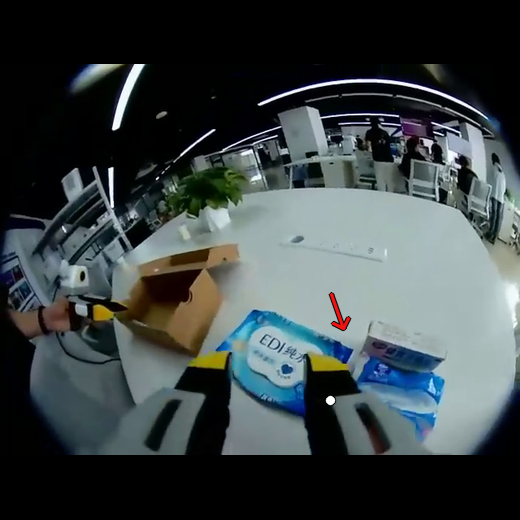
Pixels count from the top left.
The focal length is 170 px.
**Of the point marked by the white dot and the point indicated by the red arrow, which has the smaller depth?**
The point marked by the white dot is nearer.

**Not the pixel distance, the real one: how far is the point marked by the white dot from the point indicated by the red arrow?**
That's roughly 21.1 centimetres.

